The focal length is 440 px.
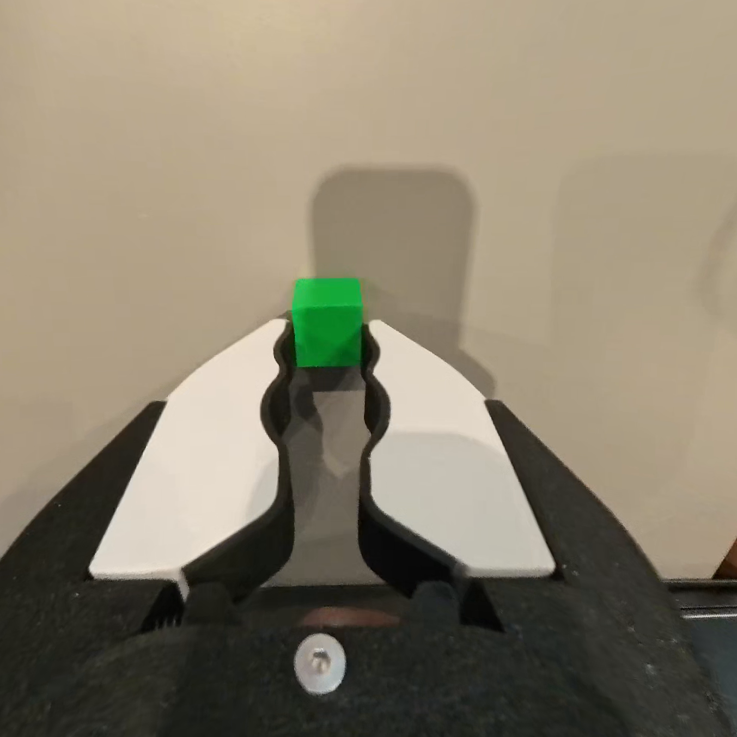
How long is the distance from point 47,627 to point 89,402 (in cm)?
12.1

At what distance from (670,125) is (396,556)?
13.2cm

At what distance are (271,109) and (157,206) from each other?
0.043 m

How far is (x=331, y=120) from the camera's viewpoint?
11.3cm

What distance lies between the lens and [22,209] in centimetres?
11.7

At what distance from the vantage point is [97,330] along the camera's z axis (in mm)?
140

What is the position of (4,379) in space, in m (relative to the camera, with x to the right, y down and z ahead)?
(-0.131, 0.004, 0.147)

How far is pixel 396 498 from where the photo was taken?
0.245 ft

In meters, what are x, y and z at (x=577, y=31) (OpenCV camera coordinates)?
(0.050, -0.082, 0.108)

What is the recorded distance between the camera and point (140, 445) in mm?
80

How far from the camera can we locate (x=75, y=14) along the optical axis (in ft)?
0.312

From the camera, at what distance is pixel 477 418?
92 mm

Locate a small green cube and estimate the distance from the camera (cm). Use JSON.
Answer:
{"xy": [327, 323], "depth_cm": 12.3}

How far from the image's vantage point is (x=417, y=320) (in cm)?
14.9
